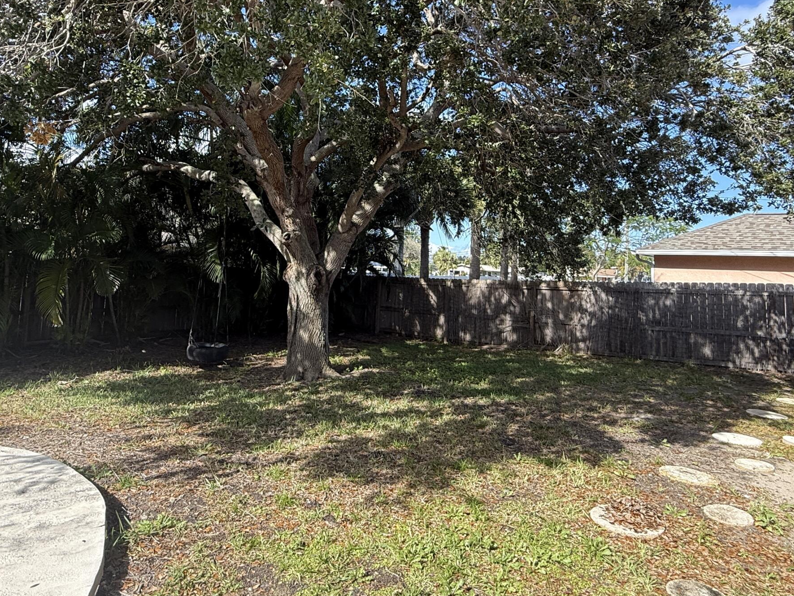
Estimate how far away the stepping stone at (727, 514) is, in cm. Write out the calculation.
Edge pixels: (701, 508), (754, 521)
Real size ≈ 37.8 cm
Apparent size = sqrt((754 - 701)^2 + (521 - 508)^2) = 55 px
Focal length ≈ 540 px
Distance = focal length * real size / apparent size = 540 * 37.8 / 55 = 371.1 cm
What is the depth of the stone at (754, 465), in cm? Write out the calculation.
Edge pixels: (734, 462), (774, 468)
Real size ≈ 36.3 cm
Apparent size = sqrt((774 - 734)^2 + (468 - 462)^2) = 40 px
Distance = focal length * real size / apparent size = 540 * 36.3 / 40 = 490.1 cm
